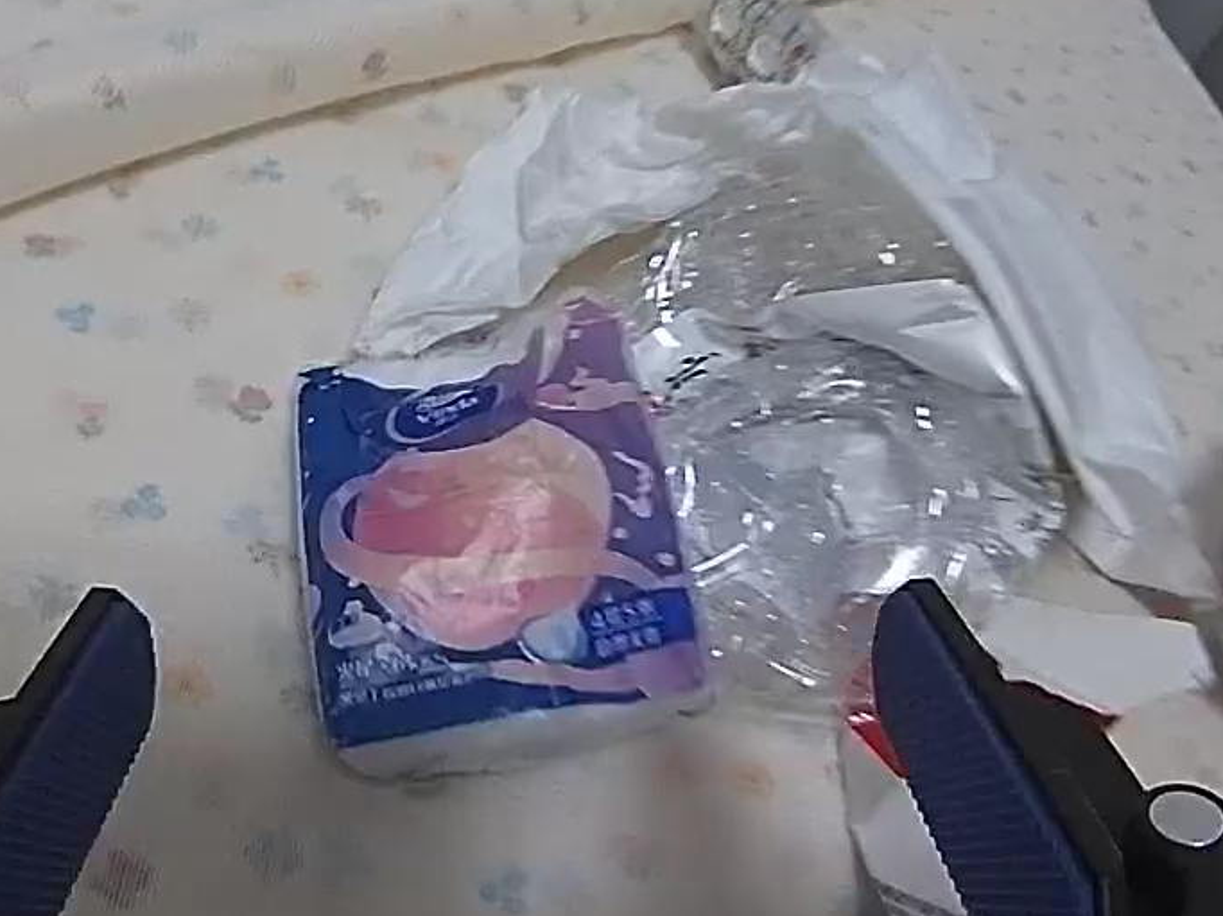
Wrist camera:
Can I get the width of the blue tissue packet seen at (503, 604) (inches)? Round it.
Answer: Approx. 2in
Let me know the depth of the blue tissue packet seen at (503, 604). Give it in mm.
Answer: Approx. 148mm
